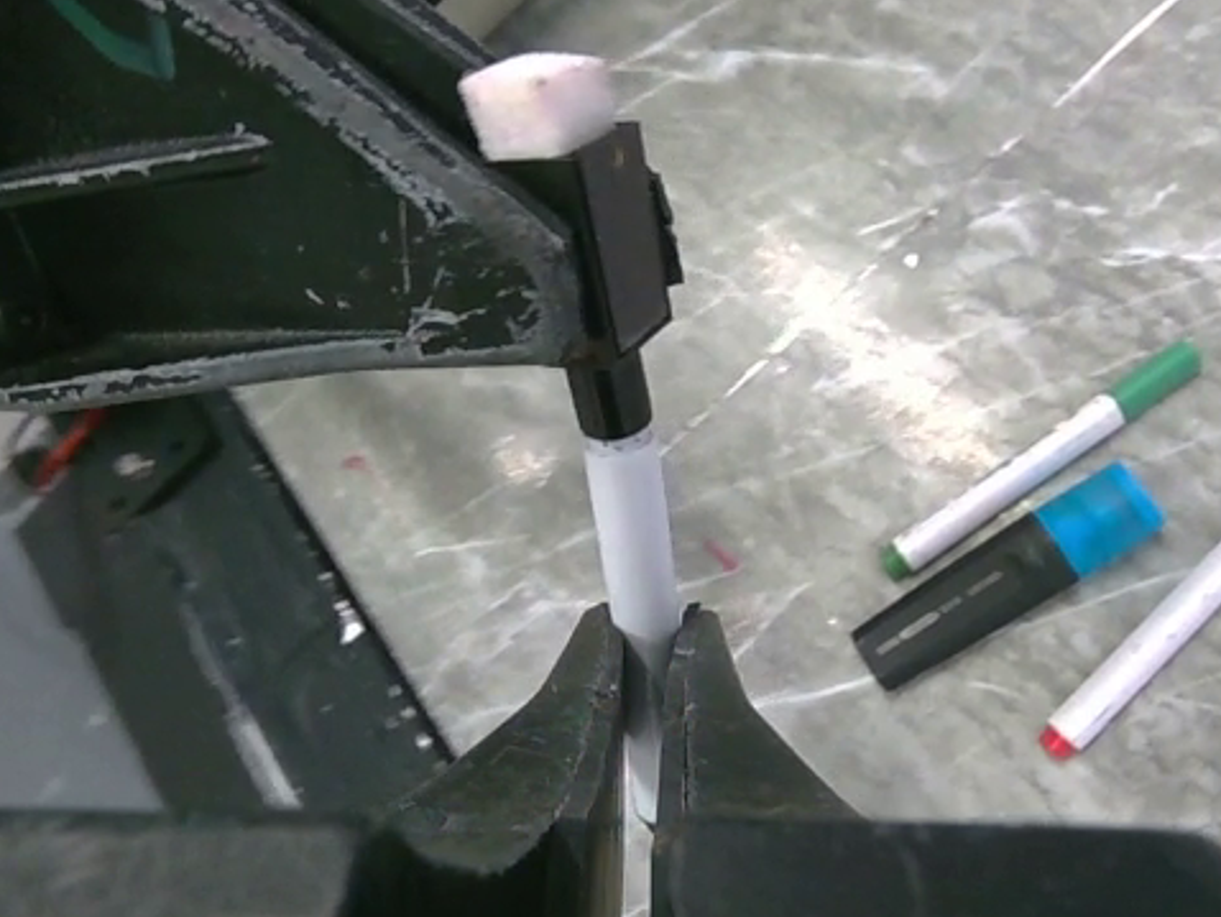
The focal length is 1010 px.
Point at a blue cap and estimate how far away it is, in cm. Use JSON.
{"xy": [1099, 517], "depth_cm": 31.9}
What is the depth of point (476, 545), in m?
0.407
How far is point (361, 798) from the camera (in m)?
0.397
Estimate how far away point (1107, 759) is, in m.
0.318
